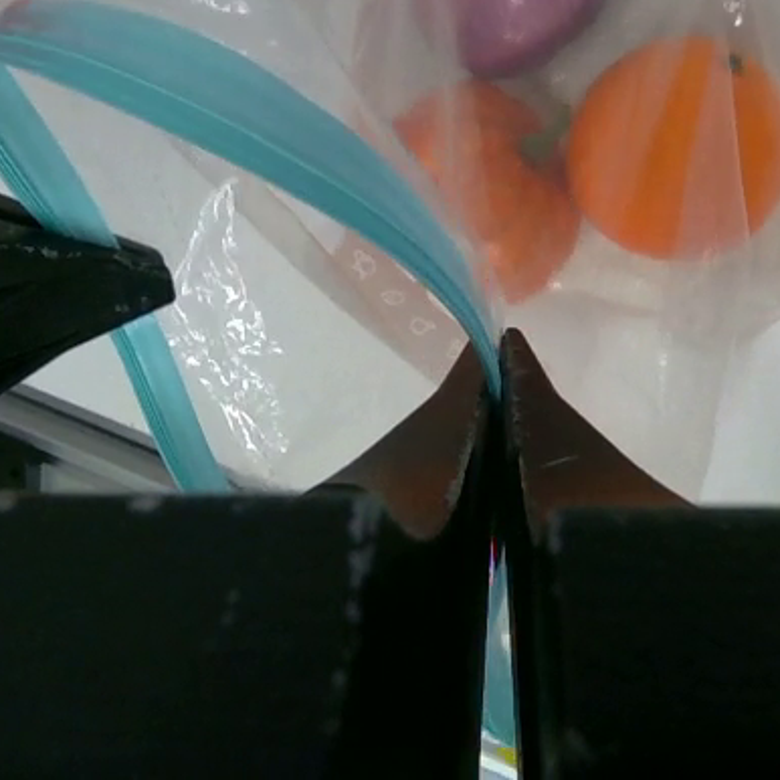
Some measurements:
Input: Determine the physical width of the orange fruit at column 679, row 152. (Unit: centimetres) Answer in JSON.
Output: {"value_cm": 8.3}
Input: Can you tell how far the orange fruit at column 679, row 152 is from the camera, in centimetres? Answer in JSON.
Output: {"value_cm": 29.5}
